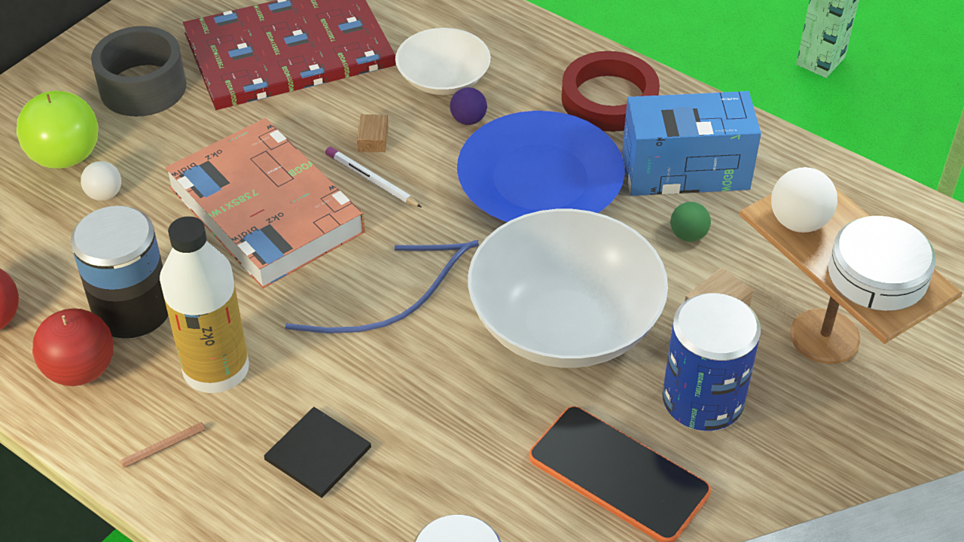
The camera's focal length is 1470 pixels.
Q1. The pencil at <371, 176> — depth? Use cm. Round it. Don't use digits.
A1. One hundred fifty-one centimetres

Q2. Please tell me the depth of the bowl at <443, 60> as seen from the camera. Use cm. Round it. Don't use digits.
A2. One hundred sixty-four centimetres

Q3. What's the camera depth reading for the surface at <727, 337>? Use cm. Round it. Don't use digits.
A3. One hundred twenty-four centimetres

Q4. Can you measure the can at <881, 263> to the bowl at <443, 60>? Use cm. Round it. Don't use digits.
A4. Sixty centimetres

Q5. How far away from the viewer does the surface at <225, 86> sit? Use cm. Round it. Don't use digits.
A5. One hundred sixty centimetres

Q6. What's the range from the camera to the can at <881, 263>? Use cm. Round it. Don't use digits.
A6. One hundred twenty-three centimetres

